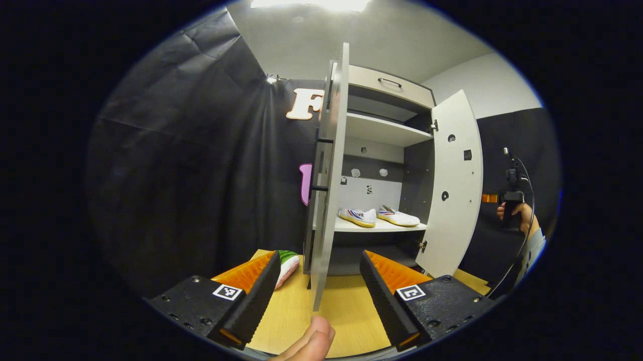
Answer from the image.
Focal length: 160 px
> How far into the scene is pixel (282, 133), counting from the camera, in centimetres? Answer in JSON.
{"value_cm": 96.5}
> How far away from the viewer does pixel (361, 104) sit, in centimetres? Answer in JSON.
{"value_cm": 67.3}
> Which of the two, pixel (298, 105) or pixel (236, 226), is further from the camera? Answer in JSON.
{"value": "pixel (298, 105)"}
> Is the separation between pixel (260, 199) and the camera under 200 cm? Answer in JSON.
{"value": true}
